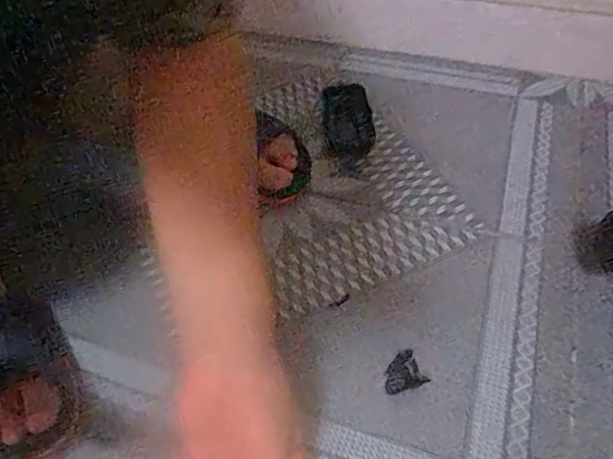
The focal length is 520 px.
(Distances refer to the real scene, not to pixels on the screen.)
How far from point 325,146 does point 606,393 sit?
359 mm

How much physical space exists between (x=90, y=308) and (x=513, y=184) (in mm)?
429

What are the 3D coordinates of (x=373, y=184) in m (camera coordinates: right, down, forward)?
(0.071, -0.047, 0.567)

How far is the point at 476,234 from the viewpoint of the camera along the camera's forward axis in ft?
1.68

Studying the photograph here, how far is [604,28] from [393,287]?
43.8cm

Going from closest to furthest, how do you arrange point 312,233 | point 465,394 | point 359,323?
point 465,394, point 359,323, point 312,233

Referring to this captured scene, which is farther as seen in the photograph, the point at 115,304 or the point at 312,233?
the point at 312,233

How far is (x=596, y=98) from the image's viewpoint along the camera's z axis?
2.116 ft

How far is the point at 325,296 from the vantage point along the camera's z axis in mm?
469

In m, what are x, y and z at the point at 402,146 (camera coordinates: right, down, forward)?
(0.107, -0.093, 0.602)

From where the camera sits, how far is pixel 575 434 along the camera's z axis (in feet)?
1.29

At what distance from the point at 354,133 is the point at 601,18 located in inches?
12.87

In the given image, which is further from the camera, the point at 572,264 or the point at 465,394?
the point at 572,264

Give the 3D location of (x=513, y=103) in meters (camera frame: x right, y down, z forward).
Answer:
(0.245, -0.148, 0.645)

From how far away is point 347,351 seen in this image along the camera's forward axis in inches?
16.95

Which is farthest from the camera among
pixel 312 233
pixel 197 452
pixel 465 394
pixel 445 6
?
pixel 445 6

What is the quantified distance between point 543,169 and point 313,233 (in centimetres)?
25.8

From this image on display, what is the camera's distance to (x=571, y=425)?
398mm

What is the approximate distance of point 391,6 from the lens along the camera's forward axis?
2.391 feet

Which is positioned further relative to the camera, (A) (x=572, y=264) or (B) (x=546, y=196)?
(B) (x=546, y=196)

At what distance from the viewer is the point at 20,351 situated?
0.38 metres

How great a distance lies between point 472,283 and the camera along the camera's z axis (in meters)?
0.48

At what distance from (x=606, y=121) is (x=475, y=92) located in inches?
5.78
